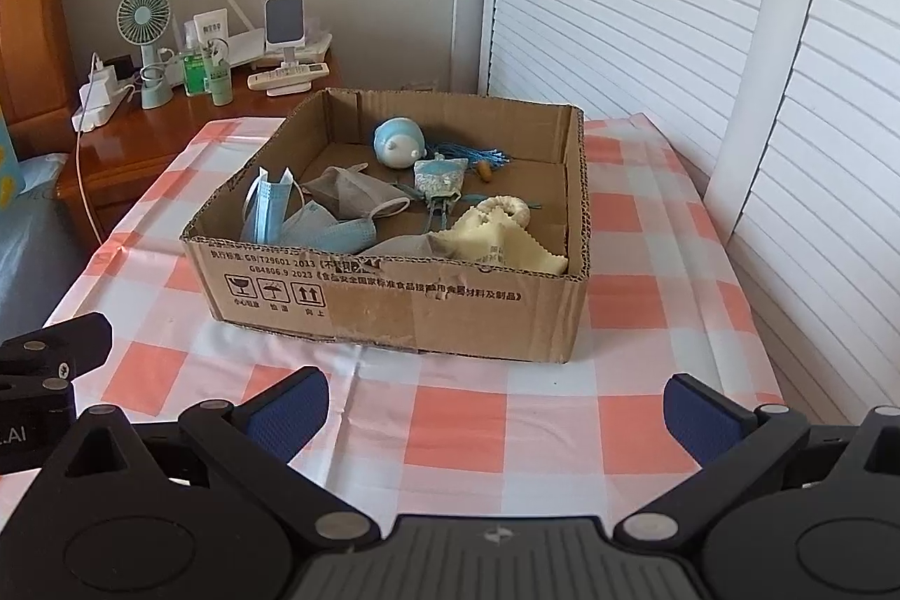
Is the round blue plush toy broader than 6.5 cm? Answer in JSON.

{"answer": false}

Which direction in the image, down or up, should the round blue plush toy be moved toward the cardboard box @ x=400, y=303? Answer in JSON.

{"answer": "down"}

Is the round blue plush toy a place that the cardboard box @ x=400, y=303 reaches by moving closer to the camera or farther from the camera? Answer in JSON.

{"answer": "farther"}

